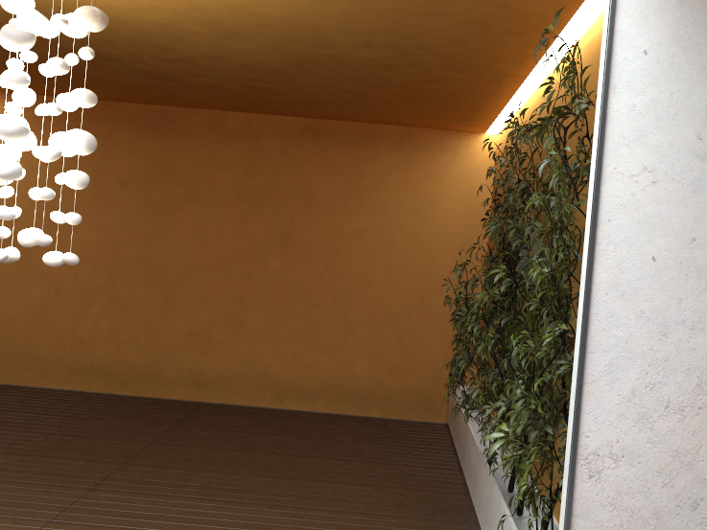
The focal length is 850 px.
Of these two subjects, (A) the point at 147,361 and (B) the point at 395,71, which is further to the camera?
(A) the point at 147,361

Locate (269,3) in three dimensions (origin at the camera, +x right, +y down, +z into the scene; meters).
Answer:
(-0.46, -1.44, 4.68)

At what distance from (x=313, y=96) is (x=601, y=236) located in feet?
15.9

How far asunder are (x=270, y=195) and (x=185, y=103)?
1.23m

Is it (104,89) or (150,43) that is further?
(104,89)

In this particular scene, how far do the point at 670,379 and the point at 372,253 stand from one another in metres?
5.85

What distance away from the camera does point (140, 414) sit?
26.0 feet

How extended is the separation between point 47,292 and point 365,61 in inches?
186

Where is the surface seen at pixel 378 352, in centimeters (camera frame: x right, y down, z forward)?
(26, 90, 874)

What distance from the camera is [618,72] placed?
297 centimetres

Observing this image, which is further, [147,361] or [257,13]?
[147,361]

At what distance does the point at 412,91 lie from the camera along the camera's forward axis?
22.3ft

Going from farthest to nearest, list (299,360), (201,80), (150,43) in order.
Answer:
(299,360) > (201,80) > (150,43)

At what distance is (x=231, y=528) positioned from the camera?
500 centimetres

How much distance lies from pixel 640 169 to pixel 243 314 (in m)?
6.27

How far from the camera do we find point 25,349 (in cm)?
891

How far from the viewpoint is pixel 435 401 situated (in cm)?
872

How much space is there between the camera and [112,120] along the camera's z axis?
8837 millimetres

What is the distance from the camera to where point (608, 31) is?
296 centimetres

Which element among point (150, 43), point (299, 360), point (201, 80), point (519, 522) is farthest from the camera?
point (299, 360)

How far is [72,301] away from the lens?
8.89 m

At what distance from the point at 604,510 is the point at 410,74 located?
3928mm

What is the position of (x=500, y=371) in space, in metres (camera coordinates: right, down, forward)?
(0.76, 0.55, 4.39)
